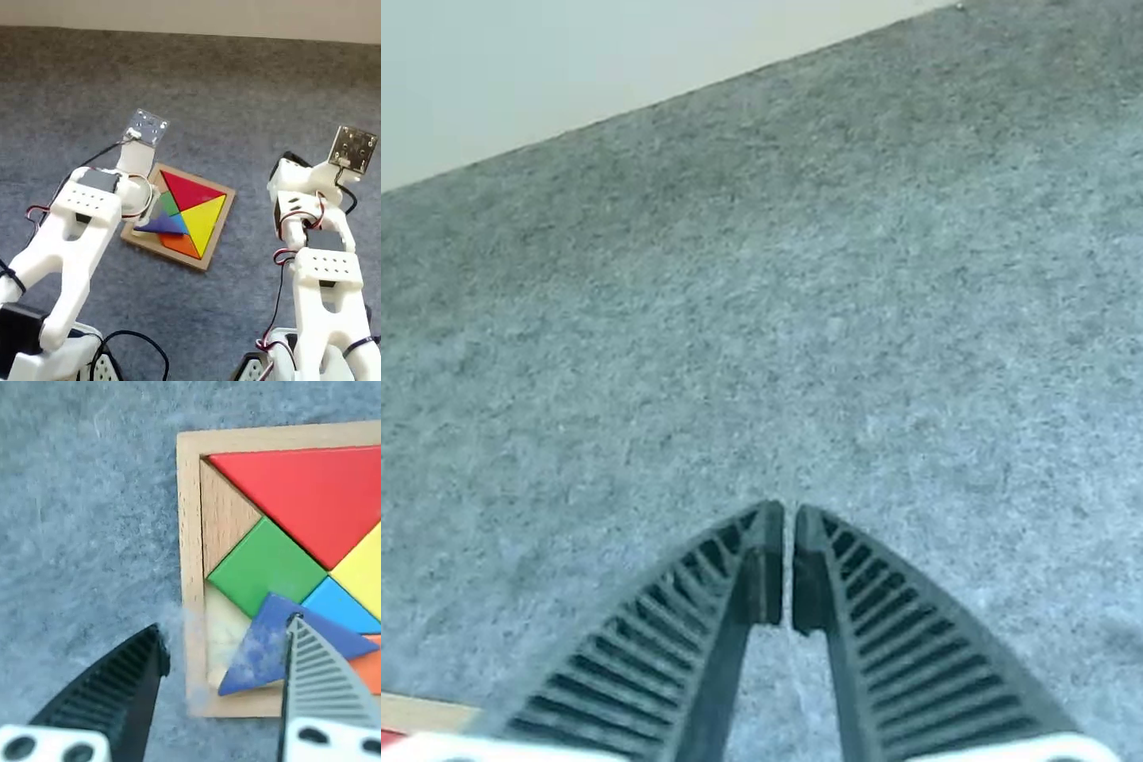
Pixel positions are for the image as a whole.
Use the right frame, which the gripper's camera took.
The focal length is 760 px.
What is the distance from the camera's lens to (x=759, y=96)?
36.0cm

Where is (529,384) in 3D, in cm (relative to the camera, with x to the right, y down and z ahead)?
(-8.8, 0.2, 30.0)

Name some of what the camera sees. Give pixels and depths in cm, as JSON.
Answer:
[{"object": "wall", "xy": [525, 59], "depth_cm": 36.4}]

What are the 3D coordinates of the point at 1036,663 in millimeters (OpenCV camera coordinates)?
(69, 71, 188)

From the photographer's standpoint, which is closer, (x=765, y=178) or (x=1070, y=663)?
(x=1070, y=663)

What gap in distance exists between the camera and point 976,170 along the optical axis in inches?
11.42

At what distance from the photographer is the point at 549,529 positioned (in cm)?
26.0

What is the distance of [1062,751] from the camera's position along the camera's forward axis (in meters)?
0.073

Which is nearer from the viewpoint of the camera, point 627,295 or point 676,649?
point 676,649

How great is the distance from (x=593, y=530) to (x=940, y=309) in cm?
13.7

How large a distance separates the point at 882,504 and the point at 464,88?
11.25 inches

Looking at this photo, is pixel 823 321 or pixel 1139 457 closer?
pixel 1139 457

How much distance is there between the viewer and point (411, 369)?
1.070 ft

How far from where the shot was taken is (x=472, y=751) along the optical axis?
0.245 ft

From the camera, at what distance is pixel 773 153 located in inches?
13.12

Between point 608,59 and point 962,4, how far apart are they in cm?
16.7

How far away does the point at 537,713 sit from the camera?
0.083 m

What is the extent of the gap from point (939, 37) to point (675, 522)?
24.9 centimetres
